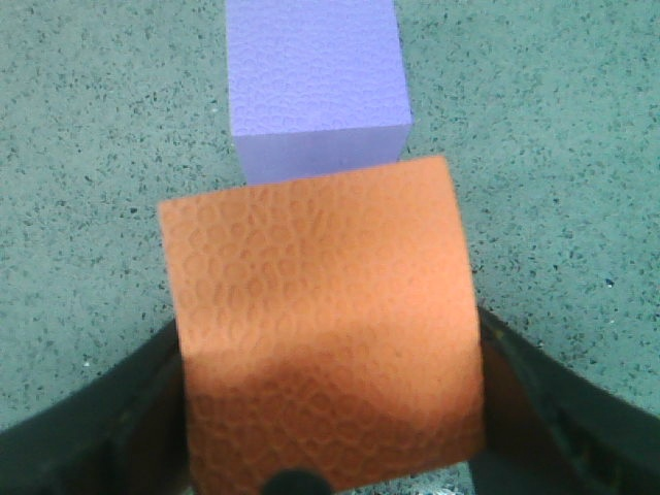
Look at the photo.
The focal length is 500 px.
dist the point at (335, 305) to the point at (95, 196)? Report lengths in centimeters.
around 16.2 cm
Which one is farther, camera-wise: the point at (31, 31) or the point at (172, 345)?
the point at (31, 31)
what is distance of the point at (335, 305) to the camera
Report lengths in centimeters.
around 9.4 cm
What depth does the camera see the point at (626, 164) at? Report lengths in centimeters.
around 23.1 cm
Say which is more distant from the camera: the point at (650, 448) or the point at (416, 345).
the point at (416, 345)
